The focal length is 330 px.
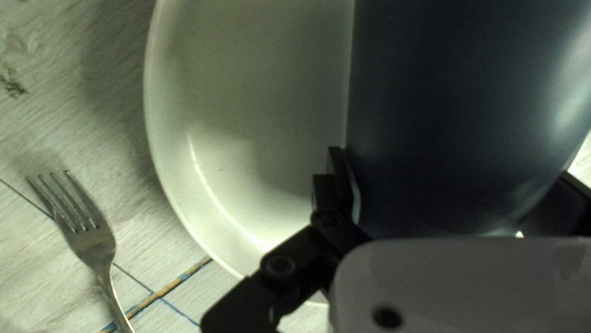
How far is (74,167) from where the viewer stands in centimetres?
17.1

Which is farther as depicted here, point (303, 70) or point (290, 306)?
point (303, 70)

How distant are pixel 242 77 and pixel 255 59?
1.1 centimetres

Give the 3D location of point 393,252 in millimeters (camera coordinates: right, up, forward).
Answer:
(23, -20, 77)

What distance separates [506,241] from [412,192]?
0.038m

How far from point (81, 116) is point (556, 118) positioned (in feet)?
0.628

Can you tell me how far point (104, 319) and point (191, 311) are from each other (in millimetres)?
53

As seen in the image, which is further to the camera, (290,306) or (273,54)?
(273,54)

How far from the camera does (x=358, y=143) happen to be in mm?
127

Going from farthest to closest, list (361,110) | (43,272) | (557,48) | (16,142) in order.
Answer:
(43,272) > (16,142) > (361,110) > (557,48)

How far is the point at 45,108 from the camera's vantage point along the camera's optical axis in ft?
0.517

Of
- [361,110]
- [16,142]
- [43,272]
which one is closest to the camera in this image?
[361,110]

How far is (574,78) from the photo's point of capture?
0.283 feet

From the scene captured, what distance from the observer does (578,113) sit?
0.094 m

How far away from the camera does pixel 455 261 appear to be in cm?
7.5

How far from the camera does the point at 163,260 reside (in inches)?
7.97

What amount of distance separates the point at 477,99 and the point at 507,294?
0.168 ft

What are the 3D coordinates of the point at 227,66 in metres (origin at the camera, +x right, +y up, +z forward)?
(-0.033, 0.050, 0.167)

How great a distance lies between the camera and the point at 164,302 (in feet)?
0.700

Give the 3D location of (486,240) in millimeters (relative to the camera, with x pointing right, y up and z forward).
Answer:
(47, -18, 80)

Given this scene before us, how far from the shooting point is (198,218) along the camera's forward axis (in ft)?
0.589

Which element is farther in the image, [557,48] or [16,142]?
[16,142]

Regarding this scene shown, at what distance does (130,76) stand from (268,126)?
7.3 cm
